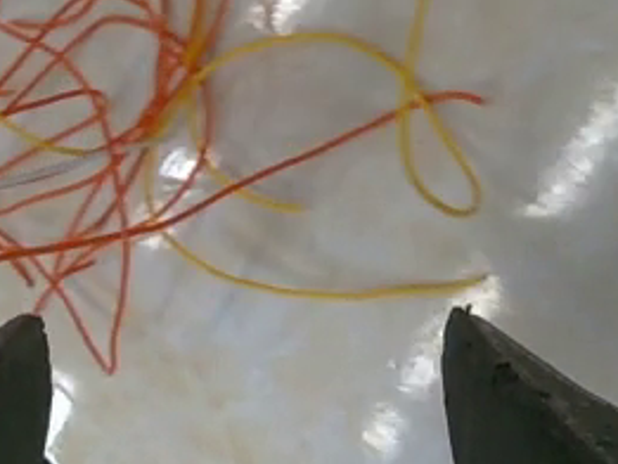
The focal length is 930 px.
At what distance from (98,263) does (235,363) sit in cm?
6.0

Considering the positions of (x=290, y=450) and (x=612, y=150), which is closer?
(x=612, y=150)

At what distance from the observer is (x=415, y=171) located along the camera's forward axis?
257 mm

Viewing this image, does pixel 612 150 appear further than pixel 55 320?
No

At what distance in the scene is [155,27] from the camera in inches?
11.42

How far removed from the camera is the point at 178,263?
0.961 feet

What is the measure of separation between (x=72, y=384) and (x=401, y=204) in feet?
0.442

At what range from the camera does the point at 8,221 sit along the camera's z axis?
1.063 ft

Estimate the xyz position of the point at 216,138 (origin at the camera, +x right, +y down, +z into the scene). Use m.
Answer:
(-0.029, -0.029, 0.284)

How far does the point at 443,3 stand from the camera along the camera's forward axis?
0.820 ft

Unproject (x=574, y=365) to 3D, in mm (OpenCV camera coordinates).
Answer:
(68, 34, 242)

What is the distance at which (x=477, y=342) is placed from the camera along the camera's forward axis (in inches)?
5.27

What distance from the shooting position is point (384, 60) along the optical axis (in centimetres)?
25.8

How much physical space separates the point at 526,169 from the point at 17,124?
17.6cm

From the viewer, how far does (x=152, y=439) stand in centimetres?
30.3

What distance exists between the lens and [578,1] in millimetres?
235

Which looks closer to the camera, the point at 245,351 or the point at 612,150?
the point at 612,150

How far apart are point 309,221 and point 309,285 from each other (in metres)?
0.019

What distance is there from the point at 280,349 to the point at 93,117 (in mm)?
99

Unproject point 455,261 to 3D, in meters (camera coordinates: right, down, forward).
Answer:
(0.039, 0.008, 0.253)

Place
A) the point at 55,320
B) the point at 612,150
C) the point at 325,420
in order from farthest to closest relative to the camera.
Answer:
the point at 55,320, the point at 325,420, the point at 612,150

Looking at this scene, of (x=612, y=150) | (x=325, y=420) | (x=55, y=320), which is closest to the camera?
(x=612, y=150)

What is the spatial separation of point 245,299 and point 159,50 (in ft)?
0.271
